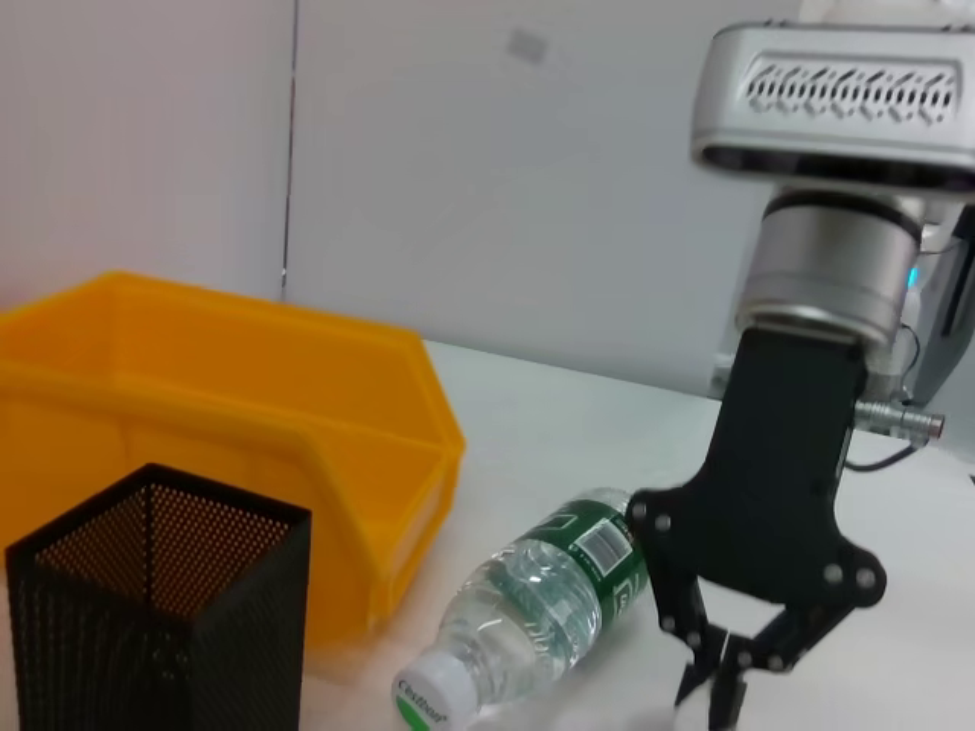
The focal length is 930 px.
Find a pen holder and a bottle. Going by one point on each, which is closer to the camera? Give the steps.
Pen holder: pixel (153, 609), depth ~ 27.4 cm
Bottle: pixel (533, 609), depth ~ 39.4 cm
Compare the depths: 27.4 < 39.4
Answer: pen holder
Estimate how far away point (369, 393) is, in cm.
50.2
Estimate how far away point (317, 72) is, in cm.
78.5
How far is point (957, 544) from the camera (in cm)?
60.1
